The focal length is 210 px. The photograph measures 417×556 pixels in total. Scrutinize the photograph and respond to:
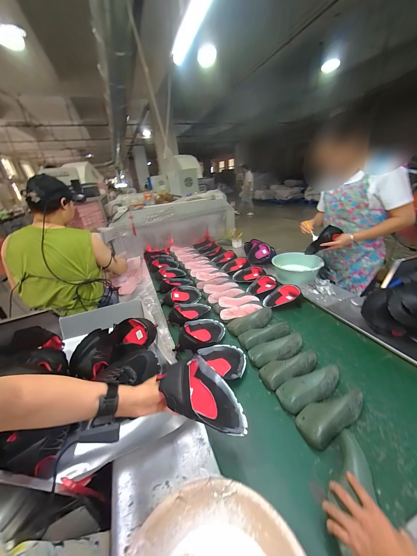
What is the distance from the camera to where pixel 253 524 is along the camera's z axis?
39.5 cm

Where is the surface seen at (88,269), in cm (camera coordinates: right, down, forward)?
(-60.5, -4.3, 104.2)

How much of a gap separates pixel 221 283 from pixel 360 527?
1113mm

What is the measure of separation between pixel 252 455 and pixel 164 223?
1965 millimetres

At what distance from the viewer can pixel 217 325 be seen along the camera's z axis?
1.046 m

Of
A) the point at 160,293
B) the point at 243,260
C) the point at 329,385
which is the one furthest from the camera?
the point at 243,260

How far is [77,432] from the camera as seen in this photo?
1.864ft

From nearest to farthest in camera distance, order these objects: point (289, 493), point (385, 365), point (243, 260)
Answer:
point (289, 493) → point (385, 365) → point (243, 260)

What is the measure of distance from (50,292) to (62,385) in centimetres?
82.6

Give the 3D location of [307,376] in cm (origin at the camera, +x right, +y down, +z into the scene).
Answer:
(33.9, 33.7, 70.9)

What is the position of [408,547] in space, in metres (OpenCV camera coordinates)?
(0.331, 0.446, 0.343)

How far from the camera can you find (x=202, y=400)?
502mm

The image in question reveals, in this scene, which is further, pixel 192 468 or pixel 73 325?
pixel 73 325

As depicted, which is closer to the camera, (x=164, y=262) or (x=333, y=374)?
(x=333, y=374)

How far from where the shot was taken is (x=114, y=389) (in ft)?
1.393

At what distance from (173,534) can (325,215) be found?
1.518 metres

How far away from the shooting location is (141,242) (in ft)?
6.897

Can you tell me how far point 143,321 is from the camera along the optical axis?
0.915 meters

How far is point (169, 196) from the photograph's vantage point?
249.3cm

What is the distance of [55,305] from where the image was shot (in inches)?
41.28

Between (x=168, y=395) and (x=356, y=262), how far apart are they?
126.3cm

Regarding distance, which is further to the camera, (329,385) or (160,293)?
(160,293)

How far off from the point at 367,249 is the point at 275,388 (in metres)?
0.992
